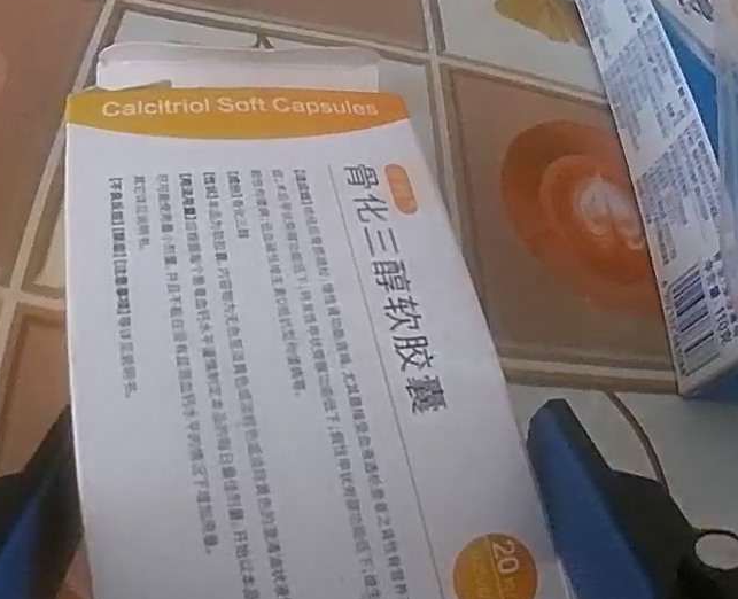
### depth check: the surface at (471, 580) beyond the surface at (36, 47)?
nope

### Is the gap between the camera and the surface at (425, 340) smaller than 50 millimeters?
nope

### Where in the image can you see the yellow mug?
no yellow mug in this image

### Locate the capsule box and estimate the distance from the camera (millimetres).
(305, 412), 104 millimeters

